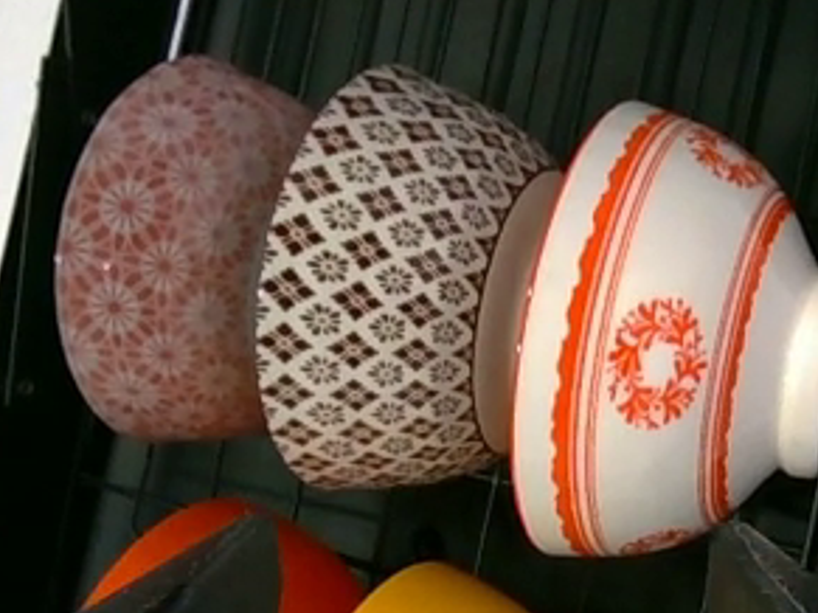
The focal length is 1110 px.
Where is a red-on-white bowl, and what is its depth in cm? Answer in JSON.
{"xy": [681, 321], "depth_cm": 23.0}
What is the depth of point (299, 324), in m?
0.253
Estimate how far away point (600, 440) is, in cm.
23.3
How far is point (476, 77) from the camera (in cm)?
38.6
